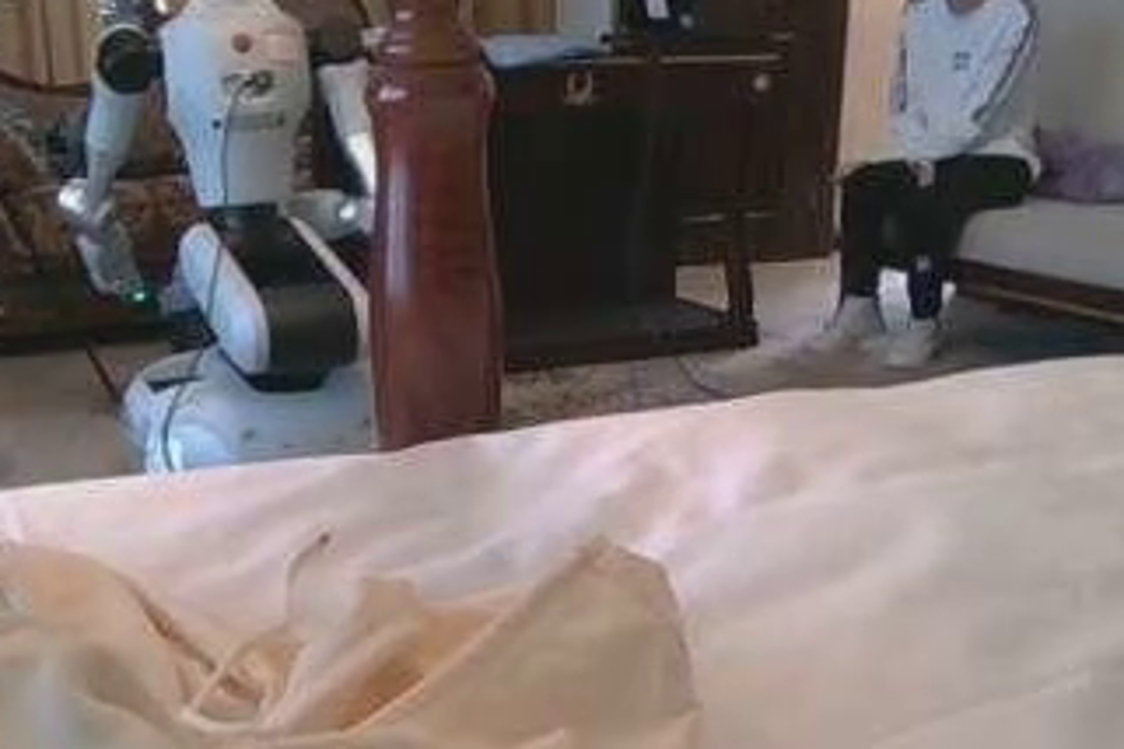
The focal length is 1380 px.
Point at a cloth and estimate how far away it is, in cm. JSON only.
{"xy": [964, 85], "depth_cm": 354.9}
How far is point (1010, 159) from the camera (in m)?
3.56
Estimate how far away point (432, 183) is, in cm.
95.8
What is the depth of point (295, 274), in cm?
266.5
